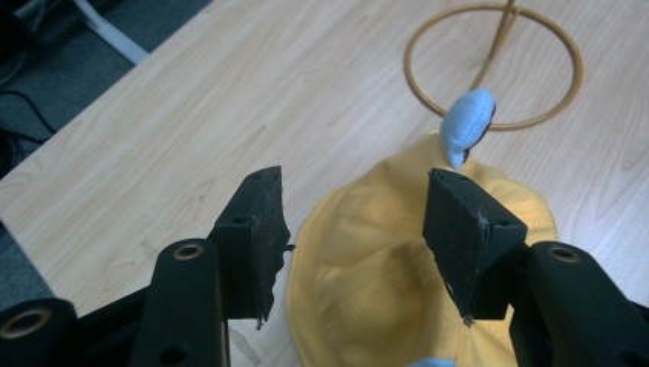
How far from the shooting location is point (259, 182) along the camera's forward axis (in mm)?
97

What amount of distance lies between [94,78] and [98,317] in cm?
159.5

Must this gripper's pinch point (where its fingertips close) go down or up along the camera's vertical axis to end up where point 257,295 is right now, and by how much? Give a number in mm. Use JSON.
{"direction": "down", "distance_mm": 19}

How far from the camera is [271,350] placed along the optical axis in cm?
24.2

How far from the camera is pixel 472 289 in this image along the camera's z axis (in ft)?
0.250

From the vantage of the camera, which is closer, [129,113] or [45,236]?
[45,236]

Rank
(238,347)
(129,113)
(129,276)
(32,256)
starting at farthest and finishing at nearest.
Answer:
(129,113)
(32,256)
(129,276)
(238,347)

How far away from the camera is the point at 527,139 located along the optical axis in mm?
283

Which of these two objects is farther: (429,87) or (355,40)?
(355,40)

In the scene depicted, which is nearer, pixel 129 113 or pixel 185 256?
pixel 185 256

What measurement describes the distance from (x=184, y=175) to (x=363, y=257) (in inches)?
8.40

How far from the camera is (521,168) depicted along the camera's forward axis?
0.273m

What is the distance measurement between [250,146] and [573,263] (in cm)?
29.2

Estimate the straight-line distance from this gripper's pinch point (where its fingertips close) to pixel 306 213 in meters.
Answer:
0.176

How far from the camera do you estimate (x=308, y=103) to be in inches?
13.29

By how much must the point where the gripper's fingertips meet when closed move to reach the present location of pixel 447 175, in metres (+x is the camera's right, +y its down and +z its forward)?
(0.028, -0.010, -0.013)

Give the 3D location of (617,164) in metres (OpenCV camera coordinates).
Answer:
(0.233, -0.016, 0.263)

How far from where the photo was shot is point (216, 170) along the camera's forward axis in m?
0.318

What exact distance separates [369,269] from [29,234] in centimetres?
34.1

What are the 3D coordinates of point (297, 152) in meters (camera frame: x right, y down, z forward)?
(-0.025, -0.030, 0.314)

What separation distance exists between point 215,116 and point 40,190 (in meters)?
0.192

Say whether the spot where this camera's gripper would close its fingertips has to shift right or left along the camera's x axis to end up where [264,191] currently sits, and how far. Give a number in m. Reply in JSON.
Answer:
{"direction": "left", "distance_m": 0.026}

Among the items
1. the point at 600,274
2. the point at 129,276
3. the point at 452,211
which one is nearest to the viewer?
the point at 600,274

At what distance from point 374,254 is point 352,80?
0.228 meters

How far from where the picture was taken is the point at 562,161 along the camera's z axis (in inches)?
10.66

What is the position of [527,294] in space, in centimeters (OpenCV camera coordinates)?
(4.2, 2.3, 6.8)

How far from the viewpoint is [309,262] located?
263 millimetres
